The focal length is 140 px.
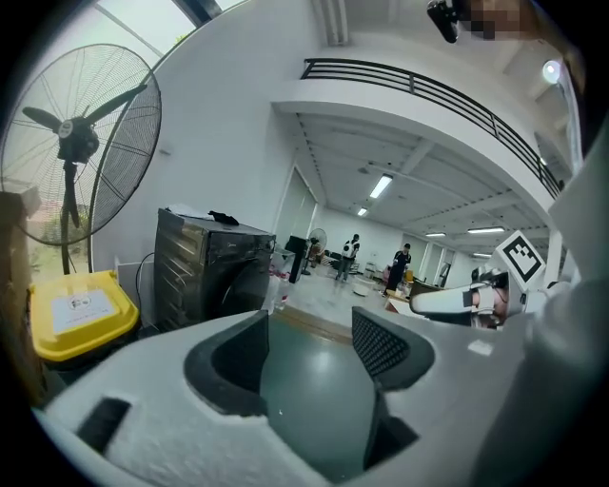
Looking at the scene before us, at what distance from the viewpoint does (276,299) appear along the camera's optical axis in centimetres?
175.9

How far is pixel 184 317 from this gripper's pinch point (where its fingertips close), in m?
0.777

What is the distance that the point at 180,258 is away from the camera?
50.5cm

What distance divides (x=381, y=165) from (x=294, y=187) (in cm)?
201.1

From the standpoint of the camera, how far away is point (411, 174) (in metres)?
2.304

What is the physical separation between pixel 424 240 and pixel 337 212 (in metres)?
4.081

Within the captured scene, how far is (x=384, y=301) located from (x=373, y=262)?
2420mm

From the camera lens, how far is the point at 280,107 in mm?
1438

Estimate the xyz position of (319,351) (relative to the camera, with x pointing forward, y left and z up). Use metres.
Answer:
(1.039, -0.100, -0.947)

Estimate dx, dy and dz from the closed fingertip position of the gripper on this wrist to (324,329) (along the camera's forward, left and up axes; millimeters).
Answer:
(1436, -190, -1015)

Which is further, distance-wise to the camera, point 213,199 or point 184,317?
point 213,199

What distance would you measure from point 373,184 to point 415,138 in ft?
6.144

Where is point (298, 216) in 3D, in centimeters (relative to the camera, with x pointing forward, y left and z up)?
(428.7, 27.6, 73.0)

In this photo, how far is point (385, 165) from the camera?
2.378 m

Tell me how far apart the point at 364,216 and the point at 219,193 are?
18.258ft

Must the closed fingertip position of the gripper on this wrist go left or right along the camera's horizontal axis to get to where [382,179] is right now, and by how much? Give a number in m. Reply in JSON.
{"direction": "right", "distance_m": 1.365}

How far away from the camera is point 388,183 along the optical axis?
2.403m

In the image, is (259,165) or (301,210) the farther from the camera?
(301,210)

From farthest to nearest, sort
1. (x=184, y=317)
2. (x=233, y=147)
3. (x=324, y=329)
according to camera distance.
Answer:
(x=324, y=329) → (x=233, y=147) → (x=184, y=317)

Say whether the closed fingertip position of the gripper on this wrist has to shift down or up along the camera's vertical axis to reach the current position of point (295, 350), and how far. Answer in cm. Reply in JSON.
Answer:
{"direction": "down", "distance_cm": 84.3}

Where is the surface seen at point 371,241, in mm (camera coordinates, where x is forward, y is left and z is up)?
(5738, -2700, -30)

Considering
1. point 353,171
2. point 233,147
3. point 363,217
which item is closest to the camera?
point 233,147

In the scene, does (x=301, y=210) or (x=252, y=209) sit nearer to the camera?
(x=252, y=209)

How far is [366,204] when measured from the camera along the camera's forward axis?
16.409 ft

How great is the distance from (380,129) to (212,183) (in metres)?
2.223

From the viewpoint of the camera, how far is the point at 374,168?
2655 mm

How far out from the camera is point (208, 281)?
0.495 meters
